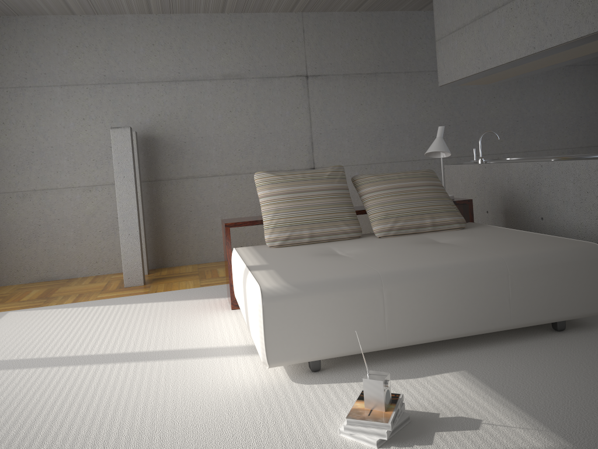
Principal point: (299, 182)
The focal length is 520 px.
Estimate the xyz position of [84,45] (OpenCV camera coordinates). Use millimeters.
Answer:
(-2575, -1649, 6210)

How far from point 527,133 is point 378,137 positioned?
7.55 feet

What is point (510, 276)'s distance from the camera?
2992 millimetres

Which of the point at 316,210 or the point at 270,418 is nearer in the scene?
the point at 270,418

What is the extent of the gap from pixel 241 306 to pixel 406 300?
4.17ft

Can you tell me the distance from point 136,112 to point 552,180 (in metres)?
4.67

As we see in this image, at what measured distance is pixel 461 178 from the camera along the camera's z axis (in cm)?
590

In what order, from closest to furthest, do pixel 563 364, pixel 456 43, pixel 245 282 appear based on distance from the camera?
pixel 563 364 → pixel 245 282 → pixel 456 43

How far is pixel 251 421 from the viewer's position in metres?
2.35

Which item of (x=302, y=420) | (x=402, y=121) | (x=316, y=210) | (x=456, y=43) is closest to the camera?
(x=302, y=420)

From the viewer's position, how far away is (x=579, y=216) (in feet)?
13.7

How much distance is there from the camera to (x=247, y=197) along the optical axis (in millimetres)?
6660

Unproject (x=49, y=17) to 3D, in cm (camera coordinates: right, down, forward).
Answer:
(-296, -196, 612)

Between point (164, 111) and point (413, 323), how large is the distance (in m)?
4.55

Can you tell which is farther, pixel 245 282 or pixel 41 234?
pixel 41 234

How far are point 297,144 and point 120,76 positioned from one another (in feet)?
7.73

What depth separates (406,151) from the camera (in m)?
7.12

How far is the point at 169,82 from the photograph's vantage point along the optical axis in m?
6.43

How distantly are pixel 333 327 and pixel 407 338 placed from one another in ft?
1.43

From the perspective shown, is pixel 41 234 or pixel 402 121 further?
pixel 402 121

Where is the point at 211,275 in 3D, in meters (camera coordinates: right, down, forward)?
(-0.97, 1.03, 5.73)

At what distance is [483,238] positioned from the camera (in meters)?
3.71

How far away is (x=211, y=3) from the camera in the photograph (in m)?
6.13
